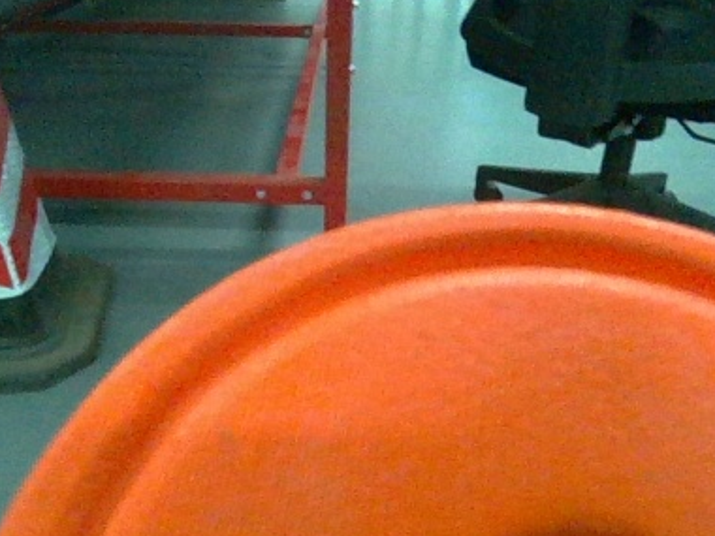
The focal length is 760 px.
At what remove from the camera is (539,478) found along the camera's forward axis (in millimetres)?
86

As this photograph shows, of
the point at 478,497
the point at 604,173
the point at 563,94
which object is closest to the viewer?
the point at 478,497

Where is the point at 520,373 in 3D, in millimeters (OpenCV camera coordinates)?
(19, 13, 90)

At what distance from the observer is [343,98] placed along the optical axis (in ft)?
4.078

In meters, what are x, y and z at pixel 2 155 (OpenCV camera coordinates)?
(-0.491, -0.157, 1.038)

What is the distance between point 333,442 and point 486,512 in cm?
1.9

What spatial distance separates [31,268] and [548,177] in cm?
96.2

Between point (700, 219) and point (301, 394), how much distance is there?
138.5 centimetres

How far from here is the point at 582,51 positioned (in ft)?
3.306

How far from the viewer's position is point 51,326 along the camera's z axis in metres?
1.096

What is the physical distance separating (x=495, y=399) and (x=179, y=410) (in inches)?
1.49

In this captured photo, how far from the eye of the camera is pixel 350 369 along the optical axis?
0.092 metres

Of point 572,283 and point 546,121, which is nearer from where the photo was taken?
point 572,283

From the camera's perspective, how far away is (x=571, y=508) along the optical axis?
0.278ft

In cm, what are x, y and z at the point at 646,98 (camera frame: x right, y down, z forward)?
(38.3, -22.6, 102.5)

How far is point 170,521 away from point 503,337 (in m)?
0.045

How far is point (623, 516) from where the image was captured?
0.278 feet

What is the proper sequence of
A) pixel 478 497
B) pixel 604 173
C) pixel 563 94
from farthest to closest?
pixel 604 173, pixel 563 94, pixel 478 497

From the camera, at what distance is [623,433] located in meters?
0.088

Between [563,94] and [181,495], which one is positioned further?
[563,94]

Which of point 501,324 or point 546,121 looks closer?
point 501,324

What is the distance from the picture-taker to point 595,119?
3.415ft

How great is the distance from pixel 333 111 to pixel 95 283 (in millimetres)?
481
